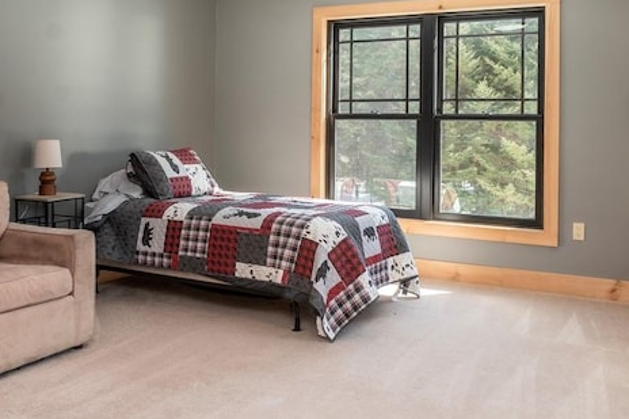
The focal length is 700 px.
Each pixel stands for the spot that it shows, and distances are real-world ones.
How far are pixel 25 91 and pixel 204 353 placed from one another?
217 cm

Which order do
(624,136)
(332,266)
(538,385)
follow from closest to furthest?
1. (538,385)
2. (332,266)
3. (624,136)

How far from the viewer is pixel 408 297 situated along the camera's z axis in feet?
15.5

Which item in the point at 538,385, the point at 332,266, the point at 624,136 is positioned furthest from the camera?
the point at 624,136

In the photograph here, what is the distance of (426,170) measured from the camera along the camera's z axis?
5424 millimetres

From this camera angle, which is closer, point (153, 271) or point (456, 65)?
point (153, 271)

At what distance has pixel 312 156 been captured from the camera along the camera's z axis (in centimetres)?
581

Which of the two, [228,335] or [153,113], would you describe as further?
[153,113]

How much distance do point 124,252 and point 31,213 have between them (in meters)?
0.66

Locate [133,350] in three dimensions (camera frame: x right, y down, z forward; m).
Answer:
(-0.92, 0.71, 3.50)

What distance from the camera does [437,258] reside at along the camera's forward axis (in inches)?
212

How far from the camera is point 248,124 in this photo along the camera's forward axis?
6.09m

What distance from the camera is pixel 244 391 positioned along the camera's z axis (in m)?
2.96

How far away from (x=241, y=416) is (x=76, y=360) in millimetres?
1089

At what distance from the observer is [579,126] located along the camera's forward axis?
483 centimetres

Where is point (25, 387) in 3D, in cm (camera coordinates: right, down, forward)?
(-125, 77, 296)

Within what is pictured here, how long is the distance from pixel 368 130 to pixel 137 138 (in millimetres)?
1839

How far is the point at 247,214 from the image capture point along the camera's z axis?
13.6 feet

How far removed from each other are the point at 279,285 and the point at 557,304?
6.37 ft

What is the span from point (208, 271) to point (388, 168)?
2048 millimetres

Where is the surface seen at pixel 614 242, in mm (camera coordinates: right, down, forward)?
(2029, 220, 4768)

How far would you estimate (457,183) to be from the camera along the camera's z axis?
5348 millimetres
